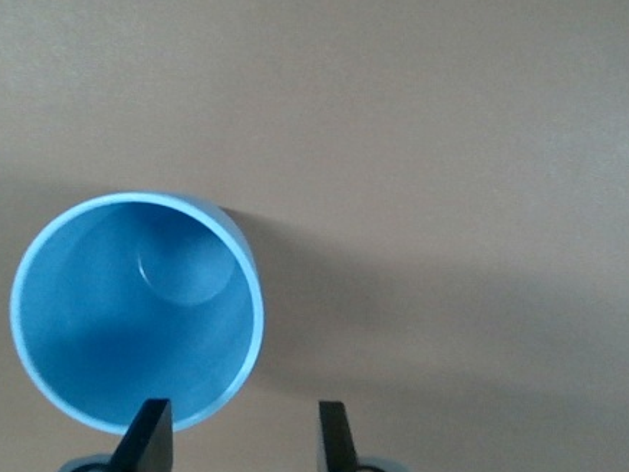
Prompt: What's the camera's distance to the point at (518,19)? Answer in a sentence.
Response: The estimated depth of the point at (518,19) from the camera is 26.3 cm.

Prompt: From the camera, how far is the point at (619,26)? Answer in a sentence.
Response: The camera is separated from the point at (619,26) by 26.6 cm.

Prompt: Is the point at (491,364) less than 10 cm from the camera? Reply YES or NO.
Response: NO

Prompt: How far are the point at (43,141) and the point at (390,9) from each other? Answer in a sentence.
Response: Measured in 3D, the distance from the point at (43,141) to the point at (390,9) is 17.8 cm.

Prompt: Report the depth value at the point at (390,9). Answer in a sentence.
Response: The picture puts the point at (390,9) at a depth of 26.0 cm.

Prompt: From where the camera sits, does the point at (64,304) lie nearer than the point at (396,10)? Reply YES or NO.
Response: YES

